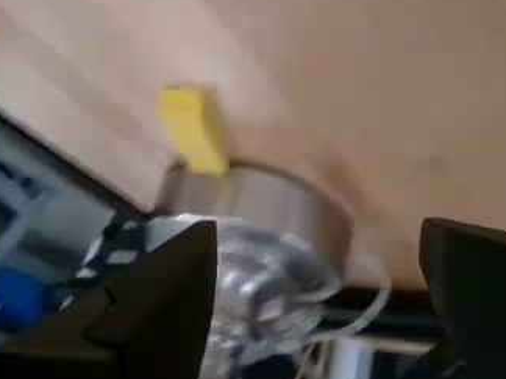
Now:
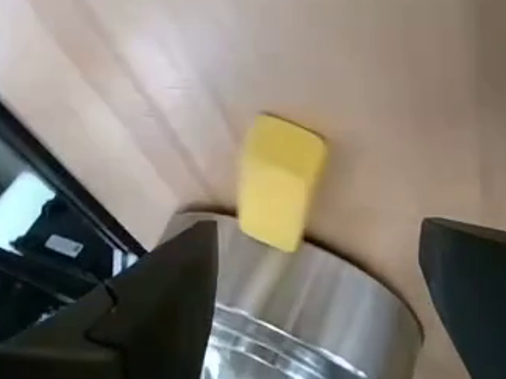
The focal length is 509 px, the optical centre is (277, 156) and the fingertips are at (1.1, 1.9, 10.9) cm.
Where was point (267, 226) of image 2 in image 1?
[201, 161]
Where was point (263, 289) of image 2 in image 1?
[222, 205]
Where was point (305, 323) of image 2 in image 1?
[253, 219]
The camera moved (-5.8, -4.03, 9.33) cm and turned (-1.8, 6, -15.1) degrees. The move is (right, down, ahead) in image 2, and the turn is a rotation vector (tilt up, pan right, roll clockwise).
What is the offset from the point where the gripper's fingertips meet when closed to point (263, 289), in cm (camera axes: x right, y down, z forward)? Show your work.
Match in image 1: (222, 205)
Lens distortion: small
With the camera's turn undone = (222, 205) rotated by (1.8, -6, 15.1) degrees = (159, 166)
Disparity in y = 166 − 289 = -123 px
Pixels from centre = 166 − 156 = 10 px
Depth = (focal length × move down − pixels from centre × move ahead) / disparity = (509 × (-4.03) − 10 × 9.33) / (-123) = (-2051.27 − 93.3) / (-123) = -2144.57 / (-123) = 17.4 cm
Right of the camera = (x − centre x) × depth / focal length = (263 − 277) × 17.4 / 509 = -0.5 cm
Down from the camera = (y − centre y) × depth / focal length = (289 − 156) × 17.4 / 509 = 4.5 cm
From the fingertips = (right, down, depth) − fingertips = (-0.5, 4.5, 17.4) − (1.1, 1.9, 10.9) = (-1.6, 2.6, 6.5) cm
If I closed now, would that point be between the fingertips? no
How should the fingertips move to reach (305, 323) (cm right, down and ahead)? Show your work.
Match in image 1: (253, 219)
Lens distortion: small
With the camera's turn undone = (253, 219) rotated by (1.8, -6, 15.1) degrees = (186, 188)
Disparity in y = 188 − 323 = -135 px
Pixels from centre = 188 − 156 = 32 px
Depth = (focal length × move down − pixels from centre × move ahead) / disparity = (509 × (-4.03) − 32 × 9.33) / (-135) = (-2051.27 − 298.56) / (-135) = -2349.83 / (-135) = 17.4 cm
Right of the camera = (x − centre x) × depth / focal length = (305 − 277) × 17.4 / 509 = 1.0 cm
Down from the camera = (y − centre y) × depth / focal length = (323 − 156) × 17.4 / 509 = 5.7 cm
From the fingertips = (right, down, depth) − fingertips = (1.0, 5.7, 17.4) − (1.1, 1.9, 10.9) = (-0.1, 3.8, 6.5) cm
If I closed now, would that point be between the fingertips? no
